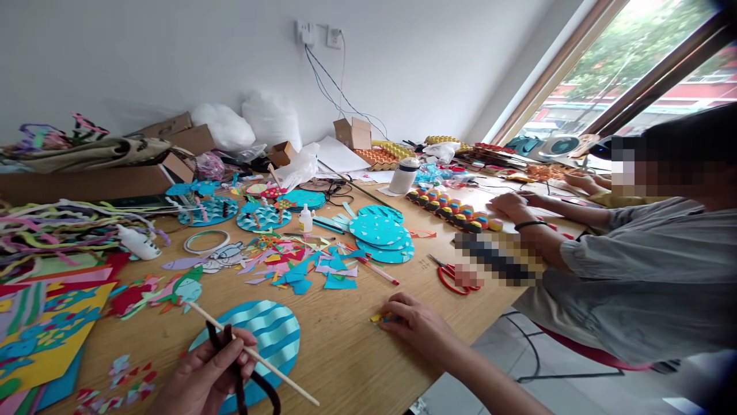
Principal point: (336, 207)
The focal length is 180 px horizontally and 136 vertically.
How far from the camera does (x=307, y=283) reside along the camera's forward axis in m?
0.352

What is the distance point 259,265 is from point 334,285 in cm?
16.8

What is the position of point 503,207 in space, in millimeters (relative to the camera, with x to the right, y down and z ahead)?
(572, 2, 618)

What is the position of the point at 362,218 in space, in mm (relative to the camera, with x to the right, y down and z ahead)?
(77, 48, 540)

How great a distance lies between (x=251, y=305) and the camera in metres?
0.303

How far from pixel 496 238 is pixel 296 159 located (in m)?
0.737

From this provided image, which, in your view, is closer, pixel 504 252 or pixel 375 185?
pixel 504 252

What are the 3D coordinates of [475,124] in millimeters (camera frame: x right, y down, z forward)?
(1500, -1175, 1949)

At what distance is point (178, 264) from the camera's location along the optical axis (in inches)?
14.84

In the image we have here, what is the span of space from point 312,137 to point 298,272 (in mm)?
994

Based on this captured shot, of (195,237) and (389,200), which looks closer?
(195,237)

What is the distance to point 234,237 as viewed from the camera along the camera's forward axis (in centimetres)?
45.4

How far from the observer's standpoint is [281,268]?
37.9 centimetres

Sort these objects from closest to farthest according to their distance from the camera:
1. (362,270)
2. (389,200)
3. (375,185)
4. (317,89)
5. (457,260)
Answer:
1. (362,270)
2. (457,260)
3. (389,200)
4. (375,185)
5. (317,89)

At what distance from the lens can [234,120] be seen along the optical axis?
768 mm

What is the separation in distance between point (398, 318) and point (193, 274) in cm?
39.8

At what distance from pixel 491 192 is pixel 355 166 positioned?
0.663 meters

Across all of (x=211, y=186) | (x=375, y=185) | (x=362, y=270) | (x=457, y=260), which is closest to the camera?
(x=362, y=270)

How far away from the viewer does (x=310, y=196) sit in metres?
0.616

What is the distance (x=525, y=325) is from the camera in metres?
0.972

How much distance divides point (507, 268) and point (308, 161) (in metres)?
0.707

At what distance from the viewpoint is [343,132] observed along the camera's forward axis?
1.059 m

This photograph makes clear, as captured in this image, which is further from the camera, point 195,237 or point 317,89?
point 317,89
